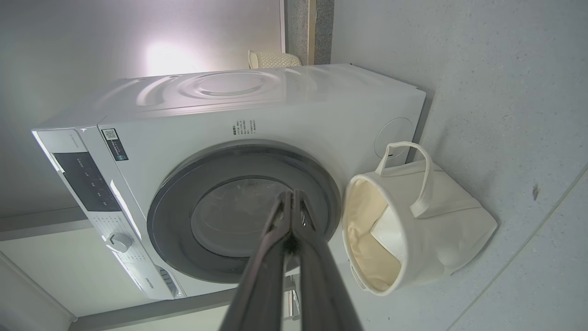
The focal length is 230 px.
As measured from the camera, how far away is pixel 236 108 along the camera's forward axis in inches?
17.83

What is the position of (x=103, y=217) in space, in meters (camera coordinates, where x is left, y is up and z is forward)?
(0.433, -0.118, 0.509)

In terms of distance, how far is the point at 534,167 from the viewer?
0.36 metres

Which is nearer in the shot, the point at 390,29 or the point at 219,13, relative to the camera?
the point at 390,29

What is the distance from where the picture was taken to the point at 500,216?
42.6 centimetres

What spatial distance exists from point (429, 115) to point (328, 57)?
629 millimetres

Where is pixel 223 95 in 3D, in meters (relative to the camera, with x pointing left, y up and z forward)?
(0.161, 0.164, 0.531)

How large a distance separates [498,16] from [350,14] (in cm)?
65.8

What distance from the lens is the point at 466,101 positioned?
0.48 metres

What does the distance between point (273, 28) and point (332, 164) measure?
0.99 m

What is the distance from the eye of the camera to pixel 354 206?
633 millimetres

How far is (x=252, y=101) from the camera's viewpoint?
1.598 feet

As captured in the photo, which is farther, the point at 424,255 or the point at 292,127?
the point at 292,127

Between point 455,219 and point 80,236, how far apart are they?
2.05 metres

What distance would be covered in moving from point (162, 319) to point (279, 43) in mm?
2527

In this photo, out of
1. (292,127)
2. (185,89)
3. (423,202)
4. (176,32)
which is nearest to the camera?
(423,202)

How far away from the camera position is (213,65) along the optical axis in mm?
1213

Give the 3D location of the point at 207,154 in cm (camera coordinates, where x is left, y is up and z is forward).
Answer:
(16.6, 2.1, 44.8)

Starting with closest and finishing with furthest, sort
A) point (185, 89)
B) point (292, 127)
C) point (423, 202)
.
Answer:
point (423, 202) < point (292, 127) < point (185, 89)

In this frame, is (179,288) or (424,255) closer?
(424,255)

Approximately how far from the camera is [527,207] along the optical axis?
0.38 metres

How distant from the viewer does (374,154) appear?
56.6 cm

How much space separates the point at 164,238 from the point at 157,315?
217.1cm
